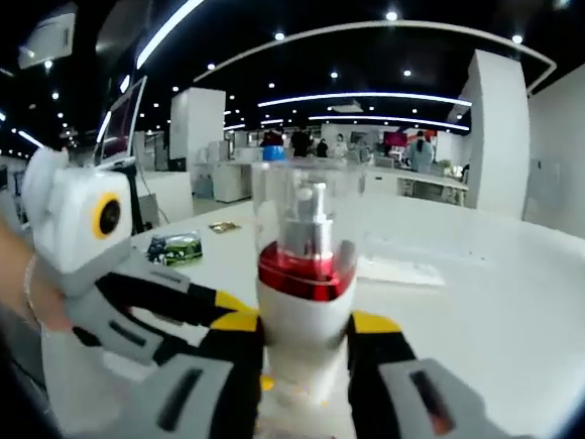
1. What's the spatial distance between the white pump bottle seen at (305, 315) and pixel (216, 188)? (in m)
3.917 m
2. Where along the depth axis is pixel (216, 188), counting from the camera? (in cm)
367.8 cm
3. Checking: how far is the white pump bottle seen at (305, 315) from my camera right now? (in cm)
7.4 cm
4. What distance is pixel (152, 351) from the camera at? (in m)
0.074 m
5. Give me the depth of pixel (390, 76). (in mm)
3134 mm
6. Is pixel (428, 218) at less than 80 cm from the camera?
Yes
